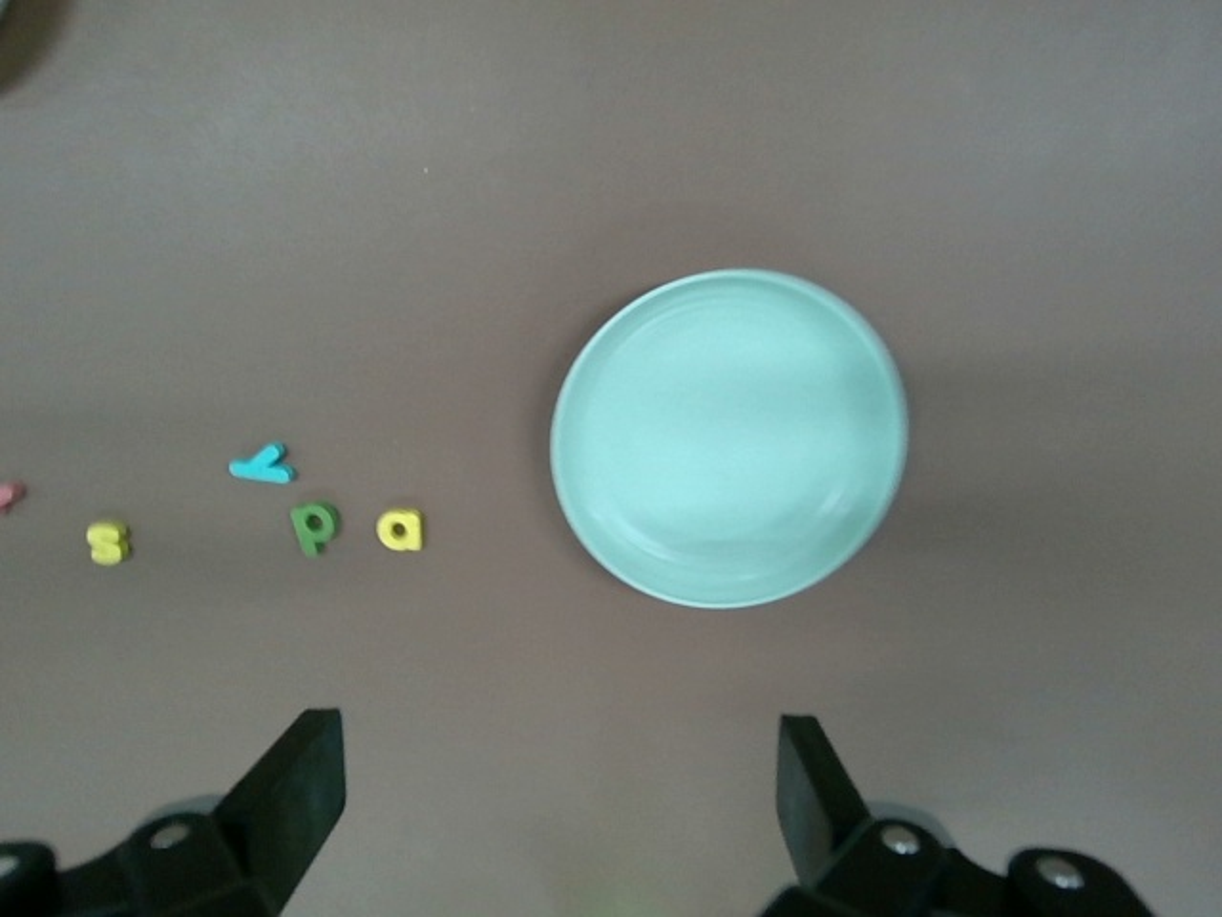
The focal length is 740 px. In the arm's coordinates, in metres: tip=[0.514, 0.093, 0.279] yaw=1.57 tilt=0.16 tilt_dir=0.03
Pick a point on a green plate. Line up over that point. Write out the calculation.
Green plate: at (730, 440)
Where the gripper would land: (589, 435)
Error right in the picture ≈ 0.083 m
Error up in the picture ≈ -0.006 m
Picture right, in the arm's axes = (cos(yaw), sin(yaw)) = (cos(1.57), sin(1.57)) = (0.001, 1.000)
Picture up, in the arm's axes = (-sin(yaw), cos(yaw)) = (-1.000, 0.001)
Move = error right · picture right + error up · picture up = 0.083 · (0.001, 1.000) + (-0.006) · (-1.000, 0.001) = (0.006, 0.083) m
New position = tip + move = (0.514, 0.093) + (0.006, 0.083) = (0.520, 0.176) m
Length of the move = √(0.006² + 0.083²) = 0.083 m
Lined up to begin with (within 0.02 m)? 0.083 ≥ 0.02, so no
